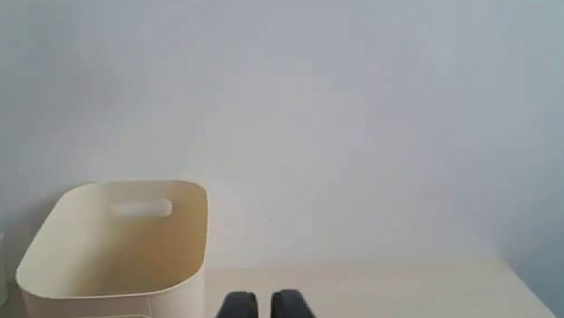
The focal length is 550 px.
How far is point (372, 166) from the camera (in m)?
0.712
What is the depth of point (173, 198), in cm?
70.5
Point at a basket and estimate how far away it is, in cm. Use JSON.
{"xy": [111, 269], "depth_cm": 73.0}
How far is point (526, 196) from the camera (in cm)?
74.5
